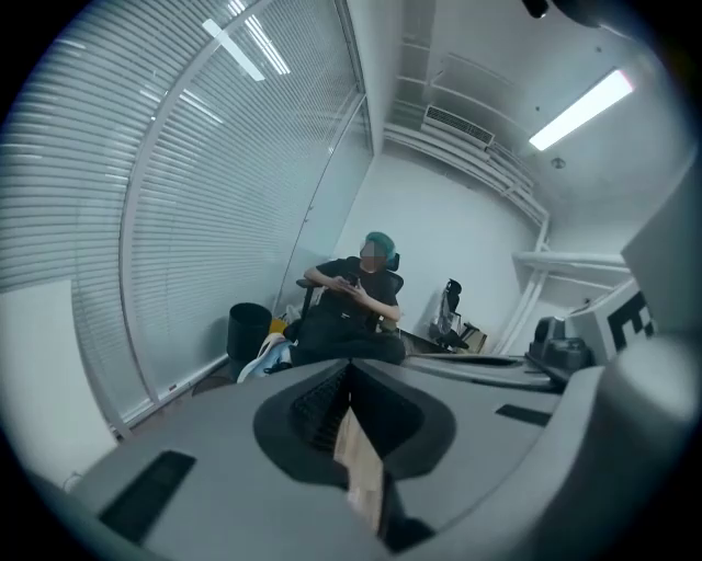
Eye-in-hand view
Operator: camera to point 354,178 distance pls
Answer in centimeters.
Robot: 177.9 cm.
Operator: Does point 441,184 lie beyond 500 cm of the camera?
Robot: Nope.
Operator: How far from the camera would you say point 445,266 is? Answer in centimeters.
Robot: 222.7 cm.
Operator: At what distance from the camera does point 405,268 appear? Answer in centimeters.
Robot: 230.6 cm.
